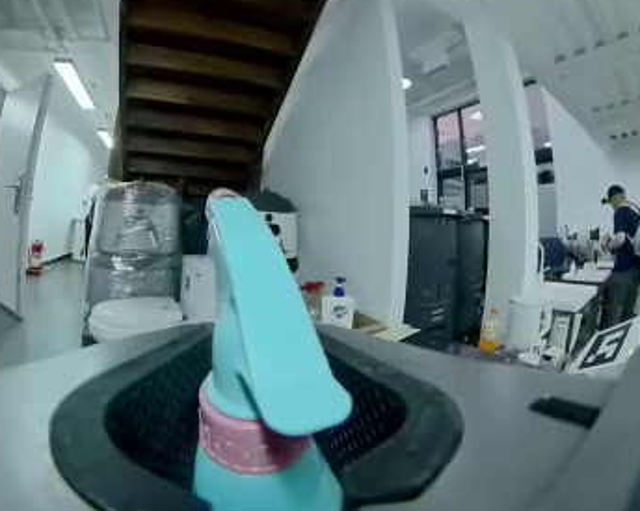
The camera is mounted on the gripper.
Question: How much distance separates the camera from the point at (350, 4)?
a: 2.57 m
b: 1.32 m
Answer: b

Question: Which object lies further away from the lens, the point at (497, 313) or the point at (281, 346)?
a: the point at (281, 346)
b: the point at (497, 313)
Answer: b

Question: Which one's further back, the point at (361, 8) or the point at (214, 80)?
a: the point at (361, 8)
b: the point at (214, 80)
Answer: b

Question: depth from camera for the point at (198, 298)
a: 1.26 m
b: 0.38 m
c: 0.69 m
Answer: a

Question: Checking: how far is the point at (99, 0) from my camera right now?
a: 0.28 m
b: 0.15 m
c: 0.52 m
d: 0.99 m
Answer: d

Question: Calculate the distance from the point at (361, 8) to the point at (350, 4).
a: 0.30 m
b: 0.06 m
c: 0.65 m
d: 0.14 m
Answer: d

